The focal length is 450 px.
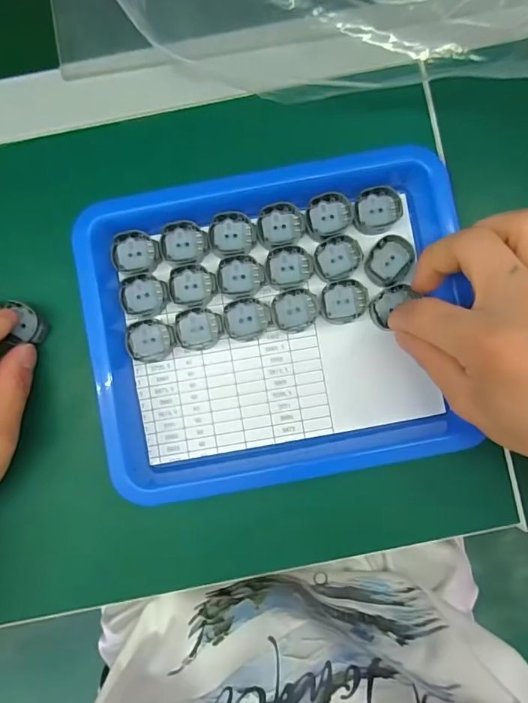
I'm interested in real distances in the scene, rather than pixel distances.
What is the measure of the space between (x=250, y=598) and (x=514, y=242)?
0.258 metres

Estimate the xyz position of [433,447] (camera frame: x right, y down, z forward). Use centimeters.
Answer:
(9.5, 5.4, 25.5)

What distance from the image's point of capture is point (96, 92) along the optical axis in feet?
0.933

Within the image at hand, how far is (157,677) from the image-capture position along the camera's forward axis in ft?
0.917

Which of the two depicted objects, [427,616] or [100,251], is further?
[427,616]

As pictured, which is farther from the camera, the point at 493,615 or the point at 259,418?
the point at 493,615

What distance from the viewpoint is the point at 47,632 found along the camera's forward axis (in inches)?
43.66

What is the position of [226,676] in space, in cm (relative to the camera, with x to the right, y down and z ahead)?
(-2.2, 18.8, 26.2)

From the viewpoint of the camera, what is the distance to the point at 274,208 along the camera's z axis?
27.3 cm

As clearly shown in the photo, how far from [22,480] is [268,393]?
0.154m

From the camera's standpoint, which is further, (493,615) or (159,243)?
(493,615)

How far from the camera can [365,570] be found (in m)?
0.348

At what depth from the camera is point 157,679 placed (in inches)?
10.95

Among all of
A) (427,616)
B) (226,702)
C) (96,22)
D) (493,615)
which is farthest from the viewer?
(493,615)

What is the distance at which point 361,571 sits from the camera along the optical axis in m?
0.347

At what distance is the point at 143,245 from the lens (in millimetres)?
274

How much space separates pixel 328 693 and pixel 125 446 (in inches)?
6.52

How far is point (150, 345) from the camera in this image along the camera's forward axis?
0.888ft

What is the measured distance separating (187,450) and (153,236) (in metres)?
0.131

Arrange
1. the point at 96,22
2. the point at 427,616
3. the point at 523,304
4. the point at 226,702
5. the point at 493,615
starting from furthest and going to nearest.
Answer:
the point at 493,615
the point at 427,616
the point at 96,22
the point at 226,702
the point at 523,304

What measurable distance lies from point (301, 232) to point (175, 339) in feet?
0.327

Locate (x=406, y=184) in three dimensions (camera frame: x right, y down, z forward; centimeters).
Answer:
(8.8, -10.3, 28.1)

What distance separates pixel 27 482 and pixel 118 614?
17.4 centimetres
